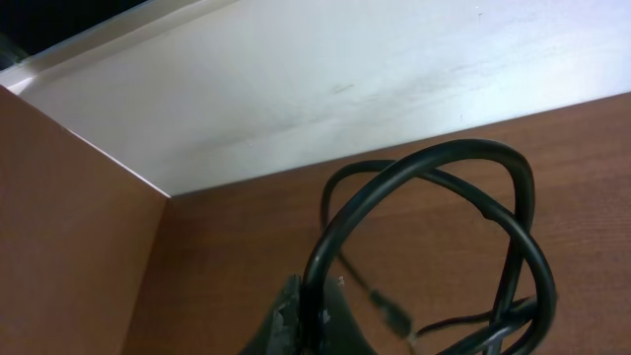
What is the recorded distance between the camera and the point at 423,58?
0.486 m

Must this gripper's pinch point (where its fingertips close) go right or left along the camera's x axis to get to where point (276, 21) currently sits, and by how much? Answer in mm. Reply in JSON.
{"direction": "left", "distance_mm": 55}

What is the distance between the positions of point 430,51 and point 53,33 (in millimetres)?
629

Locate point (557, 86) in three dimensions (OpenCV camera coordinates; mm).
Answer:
(395, -150, 519)

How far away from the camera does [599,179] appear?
0.471m

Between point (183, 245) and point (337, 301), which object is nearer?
point (337, 301)

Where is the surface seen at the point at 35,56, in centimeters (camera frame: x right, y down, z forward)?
(-47.5, -20.5, 53.5)

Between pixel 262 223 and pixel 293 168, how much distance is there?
0.462 ft

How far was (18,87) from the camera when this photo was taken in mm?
544

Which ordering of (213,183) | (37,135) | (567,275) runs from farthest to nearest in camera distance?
(213,183) → (37,135) → (567,275)

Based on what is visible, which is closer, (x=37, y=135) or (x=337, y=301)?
(x=337, y=301)

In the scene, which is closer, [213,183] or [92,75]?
[92,75]

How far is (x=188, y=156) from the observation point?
0.694 metres

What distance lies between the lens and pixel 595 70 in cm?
49.5

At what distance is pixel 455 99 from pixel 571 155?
19.9cm

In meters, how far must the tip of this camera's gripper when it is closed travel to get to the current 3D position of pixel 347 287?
0.458

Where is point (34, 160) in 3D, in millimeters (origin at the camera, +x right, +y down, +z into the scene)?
(-496, -31, 556)

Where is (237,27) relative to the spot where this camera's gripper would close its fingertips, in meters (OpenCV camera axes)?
(-0.111, -0.247, 0.355)

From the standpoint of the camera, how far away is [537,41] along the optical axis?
0.457 metres

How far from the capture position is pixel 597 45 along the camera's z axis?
0.461m

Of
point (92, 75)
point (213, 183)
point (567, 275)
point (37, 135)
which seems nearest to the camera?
point (567, 275)

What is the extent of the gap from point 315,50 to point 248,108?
168mm

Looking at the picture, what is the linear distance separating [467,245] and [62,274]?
68.8cm

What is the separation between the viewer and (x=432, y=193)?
56.0 cm

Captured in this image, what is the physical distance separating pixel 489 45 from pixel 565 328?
15.43 inches

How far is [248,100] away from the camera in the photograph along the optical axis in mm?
559

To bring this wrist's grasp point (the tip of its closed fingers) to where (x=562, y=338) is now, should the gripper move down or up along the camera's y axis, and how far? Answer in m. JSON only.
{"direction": "down", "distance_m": 0.165}
